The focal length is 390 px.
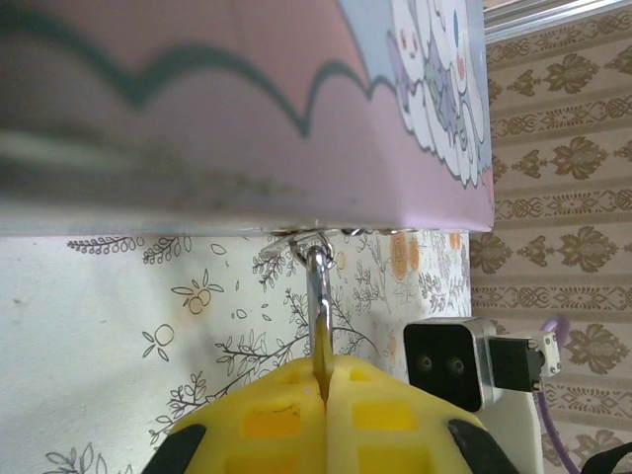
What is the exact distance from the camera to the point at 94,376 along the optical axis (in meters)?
0.084

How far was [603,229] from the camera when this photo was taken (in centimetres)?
55.3

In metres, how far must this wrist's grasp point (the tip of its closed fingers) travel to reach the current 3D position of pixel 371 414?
0.023

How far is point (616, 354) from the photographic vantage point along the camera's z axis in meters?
0.523

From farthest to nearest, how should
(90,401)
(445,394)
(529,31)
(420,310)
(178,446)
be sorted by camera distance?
(529,31) → (420,310) → (445,394) → (90,401) → (178,446)

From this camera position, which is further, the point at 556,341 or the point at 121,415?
the point at 556,341

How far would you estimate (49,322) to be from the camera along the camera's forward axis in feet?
0.253

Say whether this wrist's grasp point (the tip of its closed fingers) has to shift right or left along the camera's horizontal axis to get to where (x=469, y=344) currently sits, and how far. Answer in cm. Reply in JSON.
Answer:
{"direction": "right", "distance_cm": 6.9}

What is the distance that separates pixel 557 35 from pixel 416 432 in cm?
77.0

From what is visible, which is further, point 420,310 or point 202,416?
point 420,310

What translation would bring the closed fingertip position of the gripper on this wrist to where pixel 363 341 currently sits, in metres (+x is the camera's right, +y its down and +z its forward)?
(0.023, 0.024, 0.122)

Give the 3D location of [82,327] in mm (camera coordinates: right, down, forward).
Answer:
(-51, 19, 83)

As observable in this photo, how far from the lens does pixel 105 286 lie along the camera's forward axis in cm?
8.8

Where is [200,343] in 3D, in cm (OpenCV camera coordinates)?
(-3.5, 3.1, 11.2)

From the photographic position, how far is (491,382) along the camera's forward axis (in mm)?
180

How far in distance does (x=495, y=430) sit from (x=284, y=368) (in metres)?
0.150

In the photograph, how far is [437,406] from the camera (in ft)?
0.220

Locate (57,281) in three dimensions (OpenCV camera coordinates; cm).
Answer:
(-5.4, 0.9, 7.9)

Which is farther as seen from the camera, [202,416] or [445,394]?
[445,394]

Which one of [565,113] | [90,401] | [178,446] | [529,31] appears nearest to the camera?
[178,446]

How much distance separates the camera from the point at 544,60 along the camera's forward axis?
2.064 feet

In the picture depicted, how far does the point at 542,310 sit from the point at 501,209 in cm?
16.8

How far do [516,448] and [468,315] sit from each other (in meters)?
0.386

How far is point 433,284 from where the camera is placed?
1.205 ft

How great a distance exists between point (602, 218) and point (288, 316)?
1.933 ft

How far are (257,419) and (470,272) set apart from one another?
619mm

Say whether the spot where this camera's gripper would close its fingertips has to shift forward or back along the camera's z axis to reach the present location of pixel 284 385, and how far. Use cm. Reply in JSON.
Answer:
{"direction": "back", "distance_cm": 1.7}
